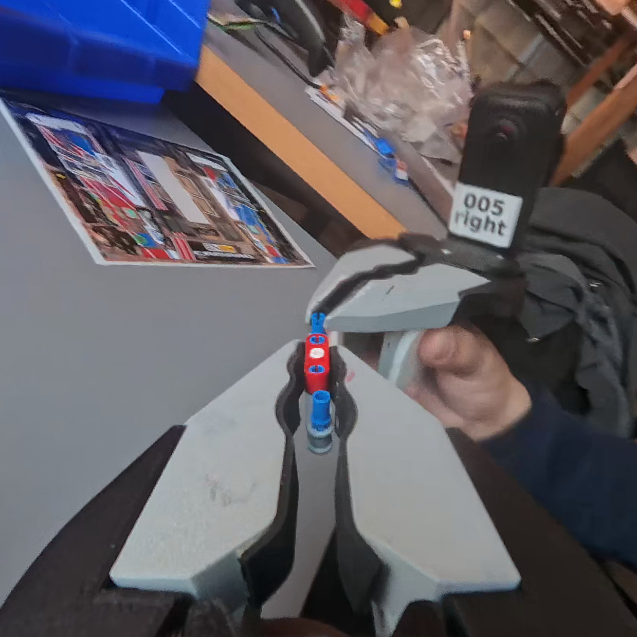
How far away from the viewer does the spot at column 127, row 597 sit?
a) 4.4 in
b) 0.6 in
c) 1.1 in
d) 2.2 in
d)
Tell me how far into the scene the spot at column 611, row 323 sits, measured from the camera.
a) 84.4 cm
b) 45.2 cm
a)
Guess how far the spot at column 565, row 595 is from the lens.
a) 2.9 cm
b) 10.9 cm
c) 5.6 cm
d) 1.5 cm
c)
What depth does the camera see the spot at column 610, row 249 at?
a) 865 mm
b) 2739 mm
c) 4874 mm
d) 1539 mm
a)
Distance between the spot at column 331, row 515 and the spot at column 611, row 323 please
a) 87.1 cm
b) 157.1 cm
a)
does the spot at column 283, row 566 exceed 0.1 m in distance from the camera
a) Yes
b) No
b)
